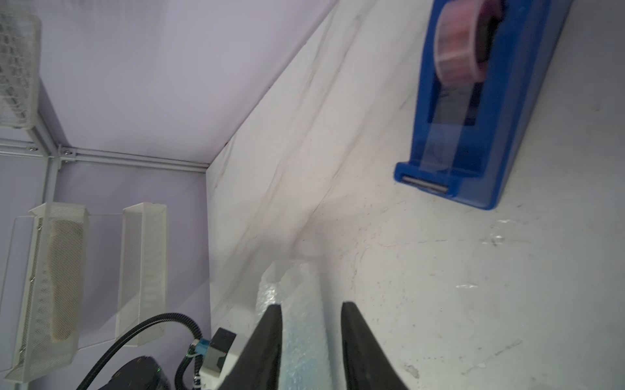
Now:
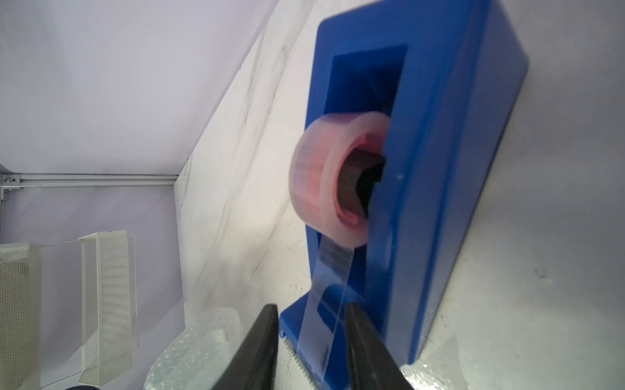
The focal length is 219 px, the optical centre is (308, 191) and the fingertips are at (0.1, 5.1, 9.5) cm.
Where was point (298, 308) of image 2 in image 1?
[418, 147]
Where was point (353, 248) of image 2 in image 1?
[474, 85]
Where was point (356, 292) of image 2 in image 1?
[469, 126]
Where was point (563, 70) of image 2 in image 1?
out of view
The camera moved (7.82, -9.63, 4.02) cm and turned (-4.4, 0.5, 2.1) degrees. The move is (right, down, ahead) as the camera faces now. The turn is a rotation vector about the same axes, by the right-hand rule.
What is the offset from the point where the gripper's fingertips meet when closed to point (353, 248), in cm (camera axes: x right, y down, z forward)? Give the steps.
Same point in image 1: (474, 85)
Lens distortion: small
With the camera's turn undone = (474, 85) rotated by (4.4, -0.5, -2.1) degrees = (474, 58)
Parallax in y = 58 - 248 = -190 px
Pixels from centre = 58 - 191 = -133 px
Depth = (focal length * move down - pixels from centre * move ahead) / parallax = (219 * (-9.63) - (-133) * 4.02) / (-190) = (-2108.97 - (-534.66)) / (-190) = -1574.31 / (-190) = 8.3 cm
Right of the camera ~ 1.7 cm
Down from the camera ~ 2.0 cm
Offset = (right, down, depth) - fingertips = (1.7, 2.0, 8.3) - (0.1, 5.1, 9.5) = (1.6, -3.1, -1.2) cm
If I closed now, would that point be between the fingertips? no
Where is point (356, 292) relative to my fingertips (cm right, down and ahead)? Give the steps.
Same point in image 1: (469, 126)
Lens distortion: small
With the camera's turn undone = (469, 126) rotated by (4.4, -0.5, -2.1) degrees = (468, 102)
Parallax in y = 102 - 292 = -190 px
Pixels from centre = 102 - 191 = -89 px
Depth = (focal length * move down - pixels from centre * move ahead) / parallax = (219 * (-9.63) - (-89) * 4.02) / (-190) = (-2108.97 - (-357.78)) / (-190) = -1751.19 / (-190) = 9.2 cm
Right of the camera ~ 2.0 cm
Down from the camera ~ 4.0 cm
Offset = (right, down, depth) - fingertips = (2.0, 4.0, 9.2) - (0.1, 5.1, 9.5) = (1.9, -1.1, -0.3) cm
If I closed now, would that point be between the fingertips? maybe
